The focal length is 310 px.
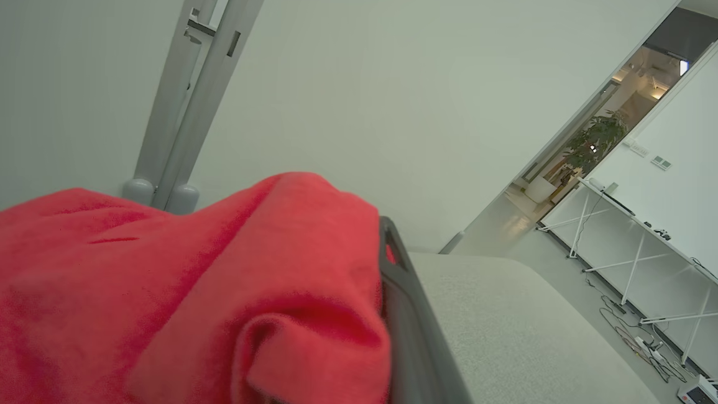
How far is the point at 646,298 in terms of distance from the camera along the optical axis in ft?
8.927

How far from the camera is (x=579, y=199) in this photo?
10.535ft

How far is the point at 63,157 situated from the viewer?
1.347ft

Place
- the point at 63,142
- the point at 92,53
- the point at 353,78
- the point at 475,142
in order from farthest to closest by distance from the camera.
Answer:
the point at 475,142
the point at 353,78
the point at 63,142
the point at 92,53

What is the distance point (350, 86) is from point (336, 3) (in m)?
0.135

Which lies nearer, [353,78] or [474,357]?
[474,357]

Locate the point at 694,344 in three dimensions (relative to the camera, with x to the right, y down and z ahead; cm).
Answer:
(284.7, 120.9, 240.5)

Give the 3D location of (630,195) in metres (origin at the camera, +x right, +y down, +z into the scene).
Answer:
(2.610, -0.062, 2.835)

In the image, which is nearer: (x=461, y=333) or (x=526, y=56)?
(x=461, y=333)

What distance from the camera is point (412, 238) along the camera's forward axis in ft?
3.332

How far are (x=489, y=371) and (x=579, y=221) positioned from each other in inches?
141.40

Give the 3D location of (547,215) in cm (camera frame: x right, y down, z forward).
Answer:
(215.4, 16.1, 342.4)

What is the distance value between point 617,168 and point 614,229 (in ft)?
2.014

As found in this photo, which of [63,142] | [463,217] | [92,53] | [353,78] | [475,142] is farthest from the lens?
[463,217]

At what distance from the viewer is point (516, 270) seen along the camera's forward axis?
753 mm

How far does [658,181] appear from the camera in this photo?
2682 millimetres

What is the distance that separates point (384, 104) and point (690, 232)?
3403 mm

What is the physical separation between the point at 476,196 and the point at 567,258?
9.262 ft

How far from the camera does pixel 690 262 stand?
2.426 m

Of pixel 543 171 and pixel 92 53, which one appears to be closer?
pixel 92 53

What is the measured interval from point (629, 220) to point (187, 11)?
379.1 centimetres

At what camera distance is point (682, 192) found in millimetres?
2541

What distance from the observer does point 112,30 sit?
1.143ft
